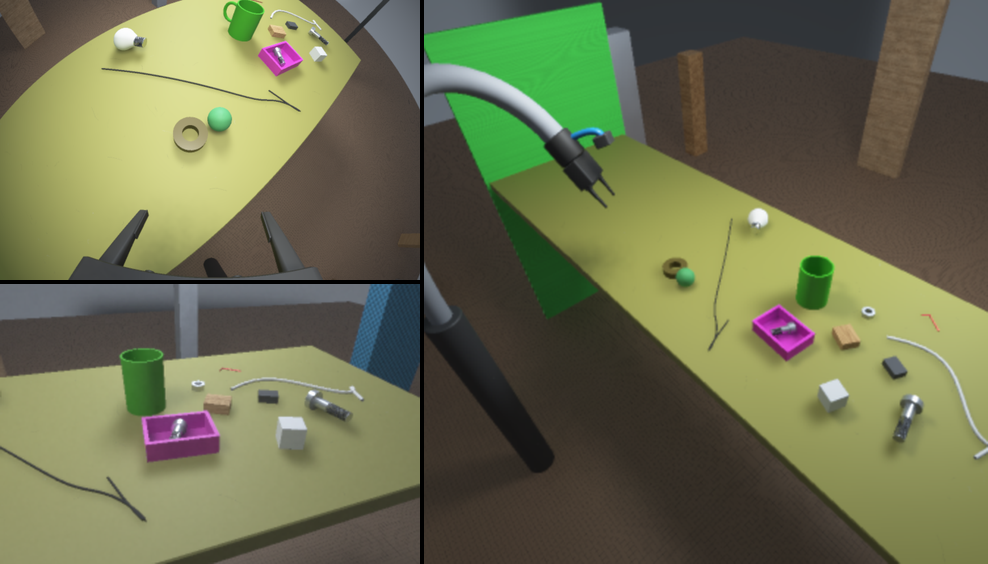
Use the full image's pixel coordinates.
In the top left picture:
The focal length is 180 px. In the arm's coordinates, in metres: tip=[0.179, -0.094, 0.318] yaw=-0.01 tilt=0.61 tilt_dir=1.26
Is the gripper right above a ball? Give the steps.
Ball: pixel (219, 119)
Spot straight below the gripper: (188, 202)
Offset right in the picture ≈ 0.048 m
Offset up in the picture ≈ 0.147 m
Picture right, in the arm's axes = (cos(yaw), sin(yaw)) = (cos(-0.01), sin(-0.01)) = (1.000, -0.010)
Picture up, in the arm's axes = (-sin(yaw), cos(yaw)) = (0.010, 1.000)
Move = offset right * picture right + offset up * picture up = 0.048 * (1.000, -0.010) + 0.147 * (0.010, 1.000) = (0.049, 0.147) m
New position = tip + move = (0.179, -0.094) + (0.049, 0.147) = (0.228, 0.053) m
Length of the move = sqrt(0.049^2 + 0.147^2) = 0.155 m
Lined up (within 0.02 m)? 0.155 >= 0.02, so no
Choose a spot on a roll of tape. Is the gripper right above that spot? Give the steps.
Roll of tape: pixel (194, 125)
Spot straight below the gripper: (188, 202)
Offset right in the picture ≈ 0.005 m
Offset up in the picture ≈ 0.142 m
Picture right, in the arm's axes = (cos(yaw), sin(yaw)) = (cos(-0.01), sin(-0.01)) = (1.000, -0.010)
Picture up, in the arm's axes = (-sin(yaw), cos(yaw)) = (0.010, 1.000)
Move = offset right * picture right + offset up * picture up = 0.005 * (1.000, -0.010) + 0.142 * (0.010, 1.000) = (0.006, 0.142) m
New position = tip + move = (0.179, -0.094) + (0.006, 0.142) = (0.185, 0.048) m
Length of the move = sqrt(0.006^2 + 0.142^2) = 0.142 m
Lined up (within 0.02 m)? 0.142 >= 0.02, so no
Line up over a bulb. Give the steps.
Bulb: pixel (128, 40)
Spot straight below the gripper: (188, 202)
Offset right in the picture ≈ -0.168 m
Offset up in the picture ≈ 0.341 m
Picture right, in the arm's axes = (cos(yaw), sin(yaw)) = (cos(-0.01), sin(-0.01)) = (1.000, -0.010)
Picture up, in the arm's axes = (-sin(yaw), cos(yaw)) = (0.010, 1.000)
Move = offset right * picture right + offset up * picture up = -0.168 * (1.000, -0.010) + 0.341 * (0.010, 1.000) = (-0.165, 0.343) m
New position = tip + move = (0.179, -0.094) + (-0.165, 0.343) = (0.014, 0.249) m
Length of the move = sqrt((-0.165)^2 + 0.343^2) = 0.381 m
Lined up to begin with (within 0.02 m)? 0.381 >= 0.02, so no
